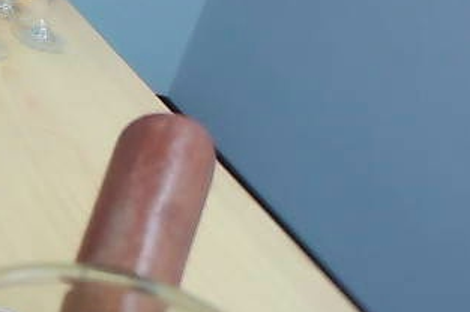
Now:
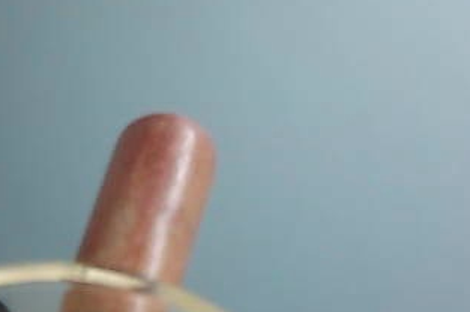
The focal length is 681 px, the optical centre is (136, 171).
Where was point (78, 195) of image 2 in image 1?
[396, 157]
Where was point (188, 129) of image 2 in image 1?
moved
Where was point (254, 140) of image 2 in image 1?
out of view
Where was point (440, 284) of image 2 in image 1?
out of view
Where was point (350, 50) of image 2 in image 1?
out of view
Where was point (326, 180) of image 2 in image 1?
out of view
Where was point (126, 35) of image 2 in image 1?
out of view
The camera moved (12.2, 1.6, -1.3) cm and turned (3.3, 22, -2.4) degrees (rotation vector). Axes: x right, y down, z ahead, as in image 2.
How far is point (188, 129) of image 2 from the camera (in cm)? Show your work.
Same point in image 1: it moved, so can't triangulate
Depth by eye ≈ 11.5 cm
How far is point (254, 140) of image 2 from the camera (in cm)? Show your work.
Same point in image 1: out of view, so can't triangulate
Depth by eye ≈ 159.8 cm
